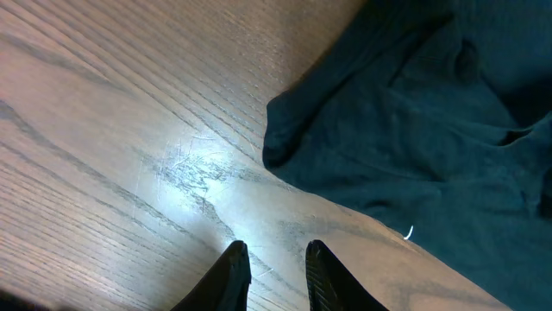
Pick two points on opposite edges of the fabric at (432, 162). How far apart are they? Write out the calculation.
True size ≈ 14.0 cm
Endpoints: (396, 229), (490, 59)
Size in pixels = √((490 − 396)² + (229 − 59)²) = 194 px
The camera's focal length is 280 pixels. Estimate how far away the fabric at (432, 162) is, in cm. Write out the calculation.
Depth = focal length × true size ÷ size in pixels = 280 × 14.0 ÷ 194 = 20.2 cm
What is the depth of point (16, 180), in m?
0.208
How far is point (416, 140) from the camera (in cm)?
20.6
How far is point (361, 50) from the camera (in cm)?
19.0
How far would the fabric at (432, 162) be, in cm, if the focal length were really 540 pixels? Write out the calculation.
Depth = focal length × true size ÷ size in pixels = 540 × 14.0 ÷ 194 = 39.0 cm
